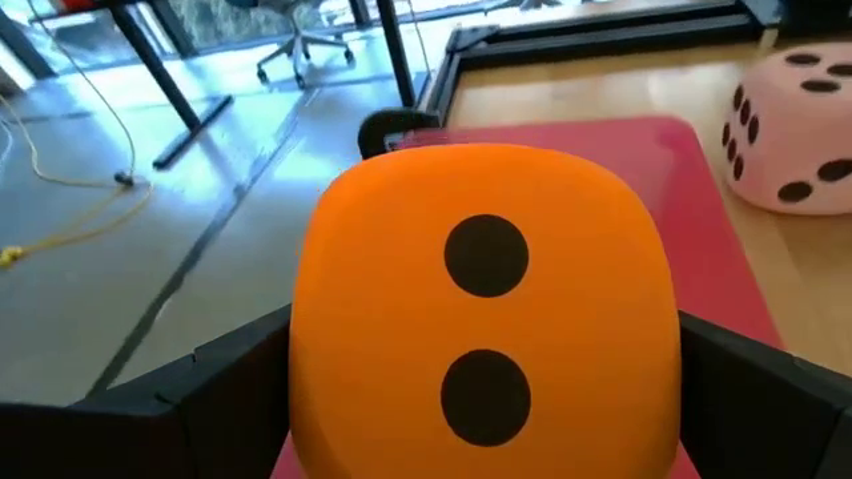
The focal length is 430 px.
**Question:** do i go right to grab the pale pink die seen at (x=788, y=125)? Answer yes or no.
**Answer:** yes

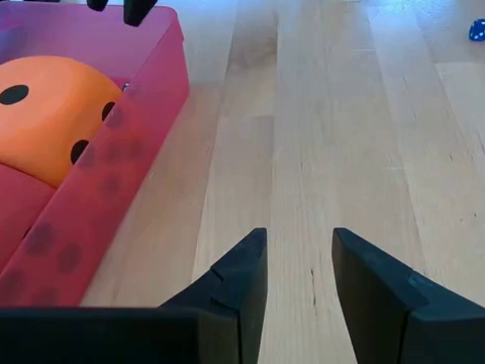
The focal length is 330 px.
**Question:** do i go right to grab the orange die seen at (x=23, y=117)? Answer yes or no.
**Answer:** no

